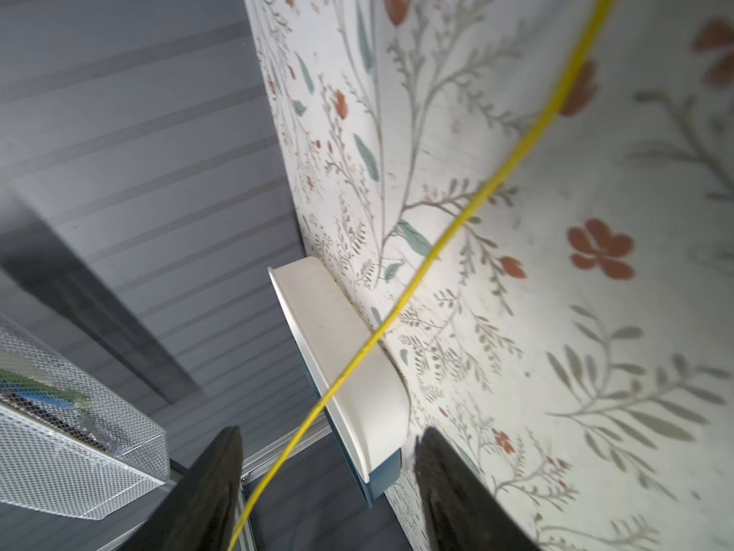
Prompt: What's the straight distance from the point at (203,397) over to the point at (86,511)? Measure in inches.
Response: It's about 9.0 in.

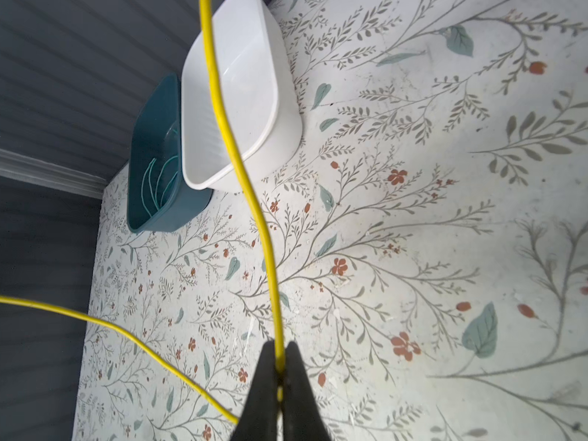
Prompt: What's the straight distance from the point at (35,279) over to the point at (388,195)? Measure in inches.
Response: It's about 32.4 in.

